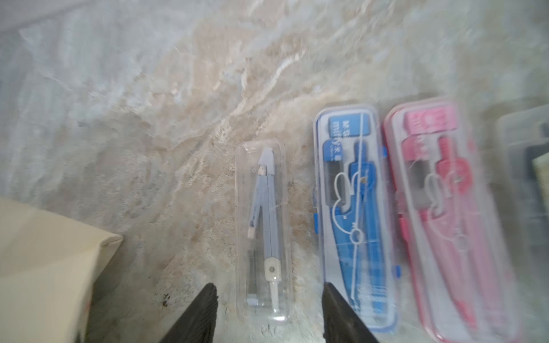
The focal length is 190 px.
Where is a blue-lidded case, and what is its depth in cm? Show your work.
Pixel: (355, 219)
Endpoints: (315, 224), (392, 217)
Span in pixels = √((392 - 315)² + (224 - 217)²) = 77 px
True span ≈ 5.6 cm
Depth = focal length × true span / span in pixels = 190 × 5.6 / 77 = 13.8 cm
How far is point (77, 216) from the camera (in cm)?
22.9
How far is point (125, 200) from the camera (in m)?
0.217
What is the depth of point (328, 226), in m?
0.149
